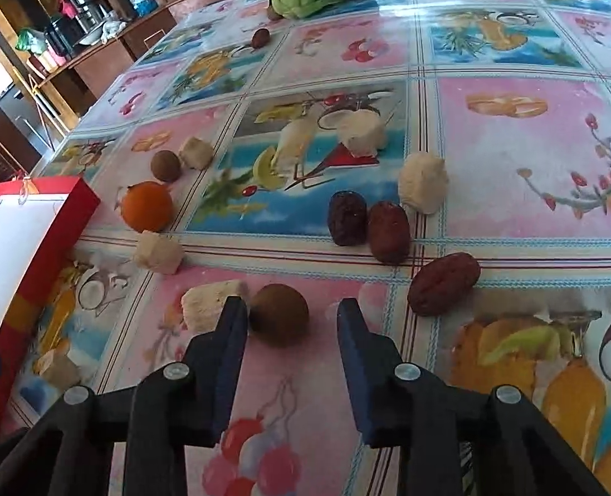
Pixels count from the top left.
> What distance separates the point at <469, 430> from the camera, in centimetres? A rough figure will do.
approximately 7 cm
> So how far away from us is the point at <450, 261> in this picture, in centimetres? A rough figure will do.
approximately 12 cm
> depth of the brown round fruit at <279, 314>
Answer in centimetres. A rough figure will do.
approximately 13 cm
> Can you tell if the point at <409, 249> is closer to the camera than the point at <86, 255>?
yep
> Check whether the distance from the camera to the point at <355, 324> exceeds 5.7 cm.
yep
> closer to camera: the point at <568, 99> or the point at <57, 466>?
the point at <57, 466>
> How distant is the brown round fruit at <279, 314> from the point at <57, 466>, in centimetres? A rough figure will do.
approximately 9 cm
